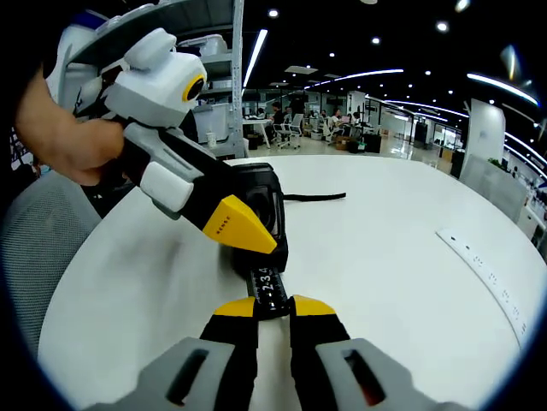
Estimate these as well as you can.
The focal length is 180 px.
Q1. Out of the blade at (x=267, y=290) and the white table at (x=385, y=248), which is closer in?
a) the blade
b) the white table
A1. a

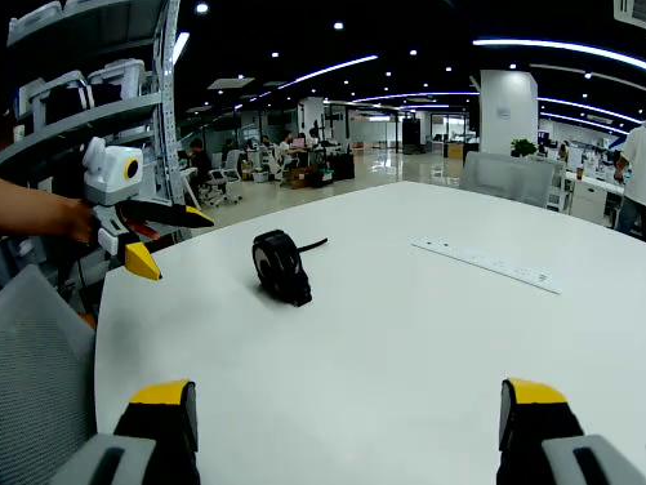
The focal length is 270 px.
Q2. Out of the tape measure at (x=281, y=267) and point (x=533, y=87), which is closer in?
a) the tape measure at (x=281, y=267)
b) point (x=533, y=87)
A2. a

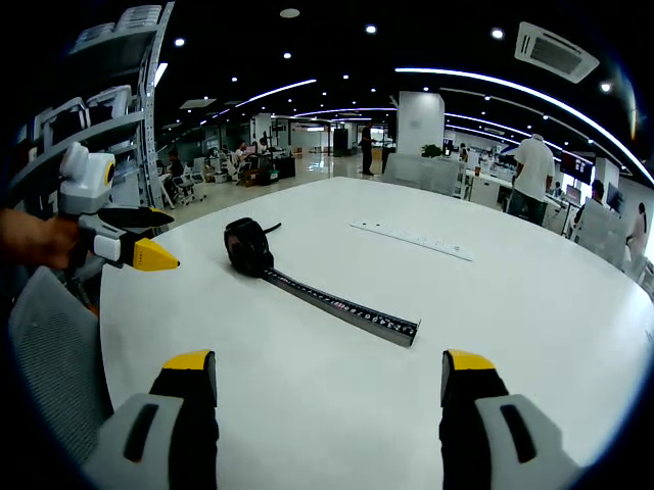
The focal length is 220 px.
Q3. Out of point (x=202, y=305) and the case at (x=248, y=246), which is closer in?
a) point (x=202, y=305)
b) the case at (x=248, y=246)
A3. a

